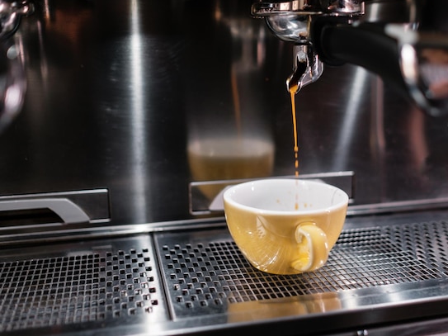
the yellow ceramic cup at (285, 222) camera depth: 58.1 centimeters
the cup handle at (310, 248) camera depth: 56.9 centimeters
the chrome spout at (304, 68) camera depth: 62.6 centimeters
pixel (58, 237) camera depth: 67.7 centimeters
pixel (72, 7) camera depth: 65.3 centimeters
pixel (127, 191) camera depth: 69.1 centimeters
